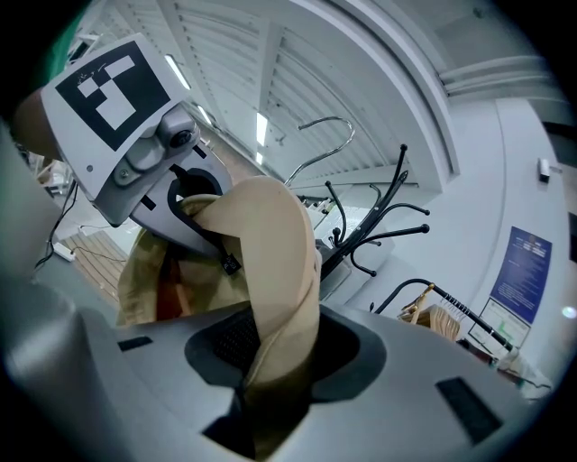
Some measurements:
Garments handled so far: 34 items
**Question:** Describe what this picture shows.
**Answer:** A fisheye view from a gripper shows tan fabric between its jaws, with another device bearing a black-and-white marker, a black stand with curved hooks, and a white-walled room behind.

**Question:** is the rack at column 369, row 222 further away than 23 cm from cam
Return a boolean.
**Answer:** True

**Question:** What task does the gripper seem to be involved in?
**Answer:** Handling a piece of clothing

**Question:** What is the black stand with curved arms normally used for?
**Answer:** Hanging coats and hats

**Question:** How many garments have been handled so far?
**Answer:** 34 items

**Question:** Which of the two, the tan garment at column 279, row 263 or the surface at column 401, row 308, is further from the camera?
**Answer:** The surface at column 401, row 308.

